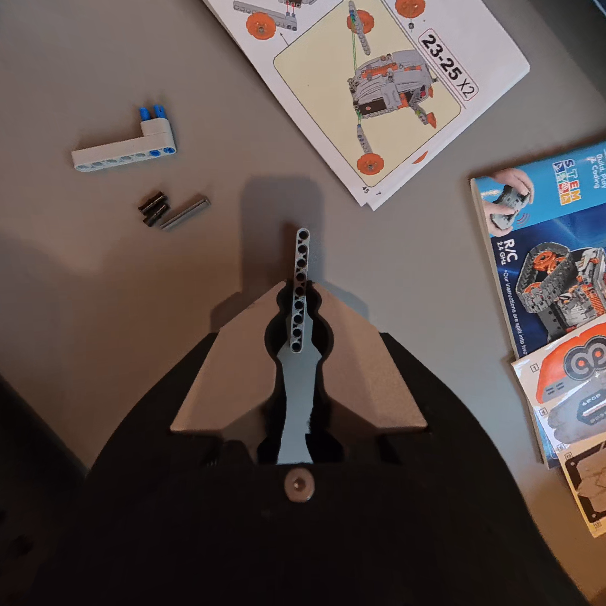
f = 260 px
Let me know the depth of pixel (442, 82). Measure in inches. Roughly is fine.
It's roughly 6 inches from the lens.
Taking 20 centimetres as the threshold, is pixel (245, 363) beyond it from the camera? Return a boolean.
false
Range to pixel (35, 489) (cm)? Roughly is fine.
It's about 14 centimetres away.
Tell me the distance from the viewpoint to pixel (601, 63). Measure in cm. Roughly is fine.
Roughly 15 centimetres from the viewpoint.
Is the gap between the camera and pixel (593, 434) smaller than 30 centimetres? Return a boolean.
true
